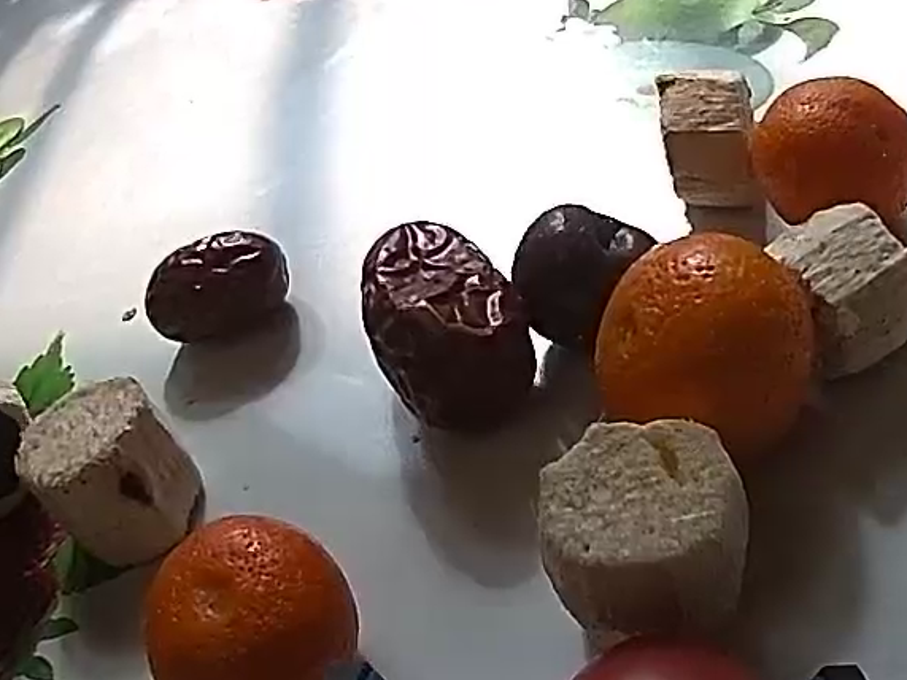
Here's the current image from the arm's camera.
**The dried red date at x=448, y=332 less wide than 5 centimetres? Reply YES or NO.**
YES

**Tell me the distance from the viewpoint to the dried red date at x=448, y=332. [cm] Roughly is fine. Digits only.**
15

**distance the dried red date at x=448, y=332 and the orange at x=247, y=606
[cm] Roughly is fine. Digits only.**
5

